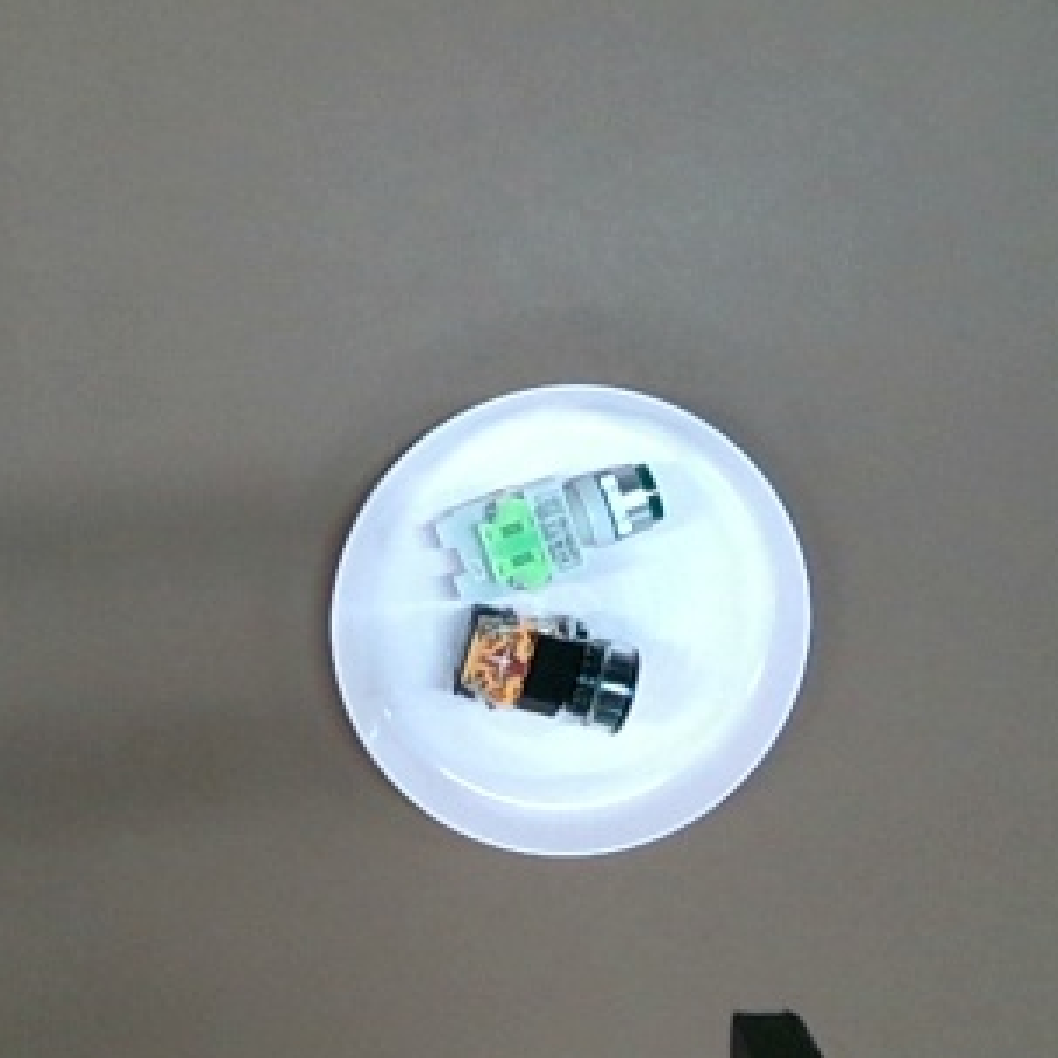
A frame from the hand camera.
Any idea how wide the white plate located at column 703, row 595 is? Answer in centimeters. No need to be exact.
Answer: 18 centimetres
